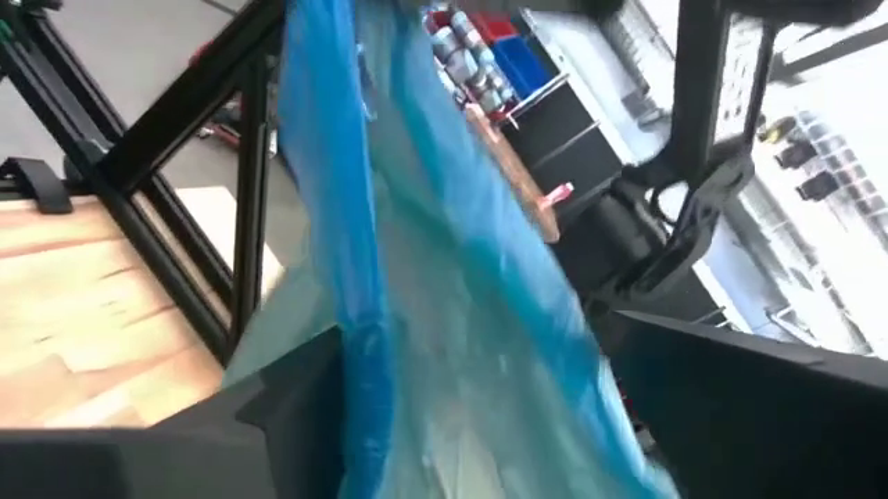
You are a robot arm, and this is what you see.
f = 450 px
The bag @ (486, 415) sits 0.021 meters from the gripper's fingertips.
